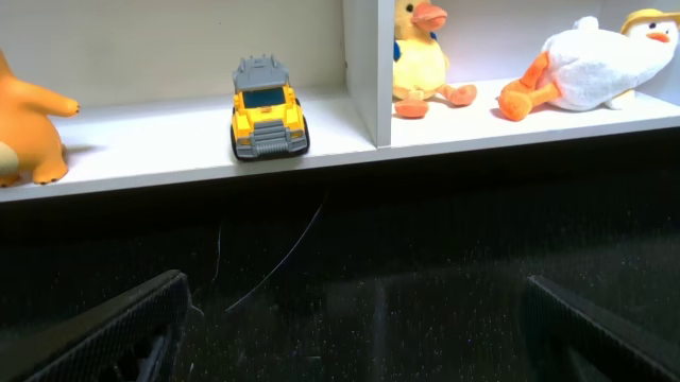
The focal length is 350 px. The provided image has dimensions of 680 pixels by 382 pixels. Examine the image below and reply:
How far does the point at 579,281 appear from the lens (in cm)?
28.7

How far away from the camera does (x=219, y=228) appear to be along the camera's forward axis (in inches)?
14.77

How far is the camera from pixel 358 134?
327 millimetres

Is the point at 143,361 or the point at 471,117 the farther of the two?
the point at 471,117

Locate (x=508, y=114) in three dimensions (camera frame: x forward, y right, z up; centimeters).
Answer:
(32.4, 16.7, 7.4)

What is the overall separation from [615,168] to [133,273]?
57.4 centimetres

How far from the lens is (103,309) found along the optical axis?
0.247ft

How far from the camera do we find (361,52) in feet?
1.050

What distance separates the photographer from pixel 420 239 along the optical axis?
13.57 inches

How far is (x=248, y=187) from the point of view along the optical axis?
17.45 inches

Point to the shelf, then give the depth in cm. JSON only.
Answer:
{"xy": [149, 138], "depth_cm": 34.9}

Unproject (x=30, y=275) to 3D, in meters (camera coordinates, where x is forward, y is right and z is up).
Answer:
(0.330, -0.292, -0.081)

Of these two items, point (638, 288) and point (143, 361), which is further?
point (638, 288)

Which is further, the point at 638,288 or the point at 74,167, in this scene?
the point at 74,167

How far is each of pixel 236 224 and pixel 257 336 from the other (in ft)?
0.488

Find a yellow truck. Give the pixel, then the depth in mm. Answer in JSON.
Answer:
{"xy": [269, 109], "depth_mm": 273}

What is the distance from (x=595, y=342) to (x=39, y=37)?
53.3 centimetres

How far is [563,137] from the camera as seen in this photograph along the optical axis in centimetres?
31.0

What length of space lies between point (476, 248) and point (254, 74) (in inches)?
10.04
